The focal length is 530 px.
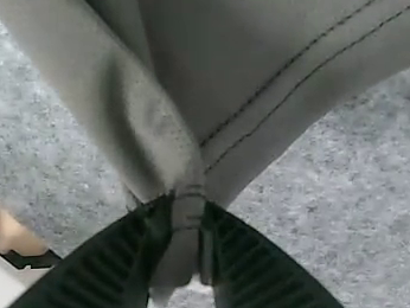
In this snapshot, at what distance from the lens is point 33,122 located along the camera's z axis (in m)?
0.198

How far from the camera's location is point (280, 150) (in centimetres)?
16.5

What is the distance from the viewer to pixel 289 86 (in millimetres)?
146

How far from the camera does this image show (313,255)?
20.8 centimetres

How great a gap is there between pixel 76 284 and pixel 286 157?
10.0 centimetres

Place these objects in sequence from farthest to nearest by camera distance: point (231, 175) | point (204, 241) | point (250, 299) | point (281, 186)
point (281, 186)
point (231, 175)
point (204, 241)
point (250, 299)

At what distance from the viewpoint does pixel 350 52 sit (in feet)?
0.452

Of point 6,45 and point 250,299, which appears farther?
point 6,45

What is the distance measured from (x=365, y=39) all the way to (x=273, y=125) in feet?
0.117

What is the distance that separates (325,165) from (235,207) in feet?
0.129

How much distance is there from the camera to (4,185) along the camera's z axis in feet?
0.730

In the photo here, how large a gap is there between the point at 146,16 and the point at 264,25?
0.033 meters

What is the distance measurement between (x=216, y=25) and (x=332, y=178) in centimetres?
7.2

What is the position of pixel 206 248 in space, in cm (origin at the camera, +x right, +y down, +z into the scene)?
(0.0, 2.1, 12.1)

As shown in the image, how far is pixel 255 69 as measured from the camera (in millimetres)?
146

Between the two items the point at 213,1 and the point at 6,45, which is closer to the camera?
the point at 213,1

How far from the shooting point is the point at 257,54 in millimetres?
144

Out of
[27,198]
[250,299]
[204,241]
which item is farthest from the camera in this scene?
[27,198]

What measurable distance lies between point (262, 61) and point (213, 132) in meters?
0.027

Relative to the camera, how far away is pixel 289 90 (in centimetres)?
14.7

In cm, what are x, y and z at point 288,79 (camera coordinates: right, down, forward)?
(2.3, -2.0, 14.5)

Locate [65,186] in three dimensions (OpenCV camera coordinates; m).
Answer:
(-0.055, 0.013, 0.214)

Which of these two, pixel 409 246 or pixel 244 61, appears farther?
pixel 409 246
